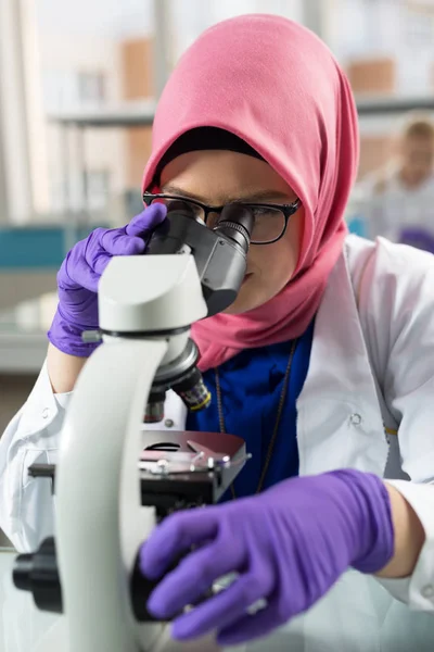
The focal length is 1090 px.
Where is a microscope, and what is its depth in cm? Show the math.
Position in the image: (114, 436)
Endpoints: (78, 651), (189, 208)
Apparent size = sqrt((189 - 78)^2 + (651 - 208)^2) = 457 px
True size: about 32.6 cm
Depth = focal length * true size / apparent size = 1090 * 32.6 / 457 = 77.8 cm
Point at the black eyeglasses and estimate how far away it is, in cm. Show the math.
Position in the image: (260, 212)
Endpoints: (143, 199), (286, 223)
Apparent size = sqrt((286 - 143)^2 + (223 - 199)^2) = 145 px
True size: about 13.8 cm
Depth = focal length * true size / apparent size = 1090 * 13.8 / 145 = 103.7 cm
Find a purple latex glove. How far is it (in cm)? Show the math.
Position in the image: (268, 553)
Endpoints: (149, 599), (390, 505)
Apparent size = sqrt((390 - 149)^2 + (599 - 505)^2) = 259 px
True size: about 17.7 cm
Depth = focal length * true size / apparent size = 1090 * 17.7 / 259 = 74.5 cm
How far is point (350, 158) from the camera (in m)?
1.171
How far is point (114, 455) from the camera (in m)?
0.746
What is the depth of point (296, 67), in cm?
106.8
